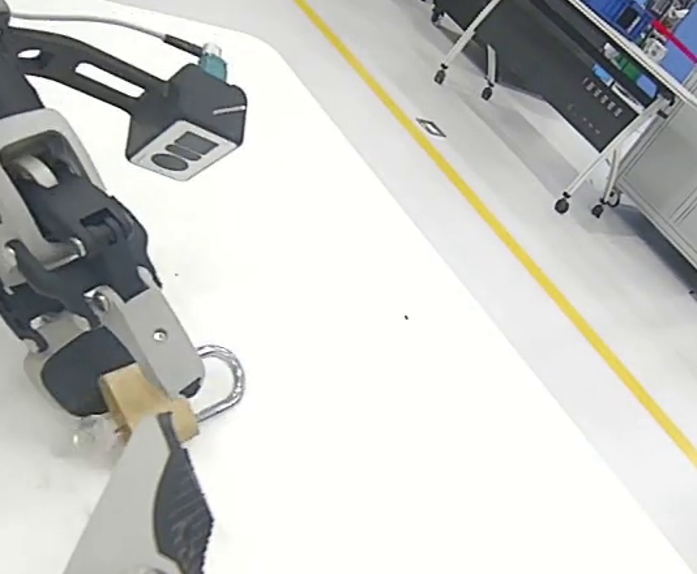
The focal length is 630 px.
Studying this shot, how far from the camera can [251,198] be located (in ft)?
1.703

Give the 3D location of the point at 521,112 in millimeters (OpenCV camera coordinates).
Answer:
(1076, -1066, 3833)

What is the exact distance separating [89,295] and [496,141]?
323.0 centimetres

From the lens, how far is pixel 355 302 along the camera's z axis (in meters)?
0.476

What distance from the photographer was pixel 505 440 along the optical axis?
430mm

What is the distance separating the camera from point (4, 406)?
30.7cm

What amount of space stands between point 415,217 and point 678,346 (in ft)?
4.202

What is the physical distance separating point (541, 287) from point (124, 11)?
1934mm

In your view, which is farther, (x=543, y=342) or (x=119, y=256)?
(x=543, y=342)

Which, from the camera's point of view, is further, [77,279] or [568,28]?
[568,28]

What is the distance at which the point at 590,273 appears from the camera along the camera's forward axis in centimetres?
262.9

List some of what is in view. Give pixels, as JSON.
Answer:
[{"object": "padlock", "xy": [145, 399]}]

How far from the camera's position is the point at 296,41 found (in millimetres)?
3068

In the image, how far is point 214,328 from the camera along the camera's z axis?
39.8 centimetres

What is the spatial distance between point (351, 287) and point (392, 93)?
2792mm

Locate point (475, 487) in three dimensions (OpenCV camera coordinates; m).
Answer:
(0.084, 0.129, 0.383)

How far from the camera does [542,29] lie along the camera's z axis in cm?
323.8

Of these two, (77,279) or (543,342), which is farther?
(543,342)
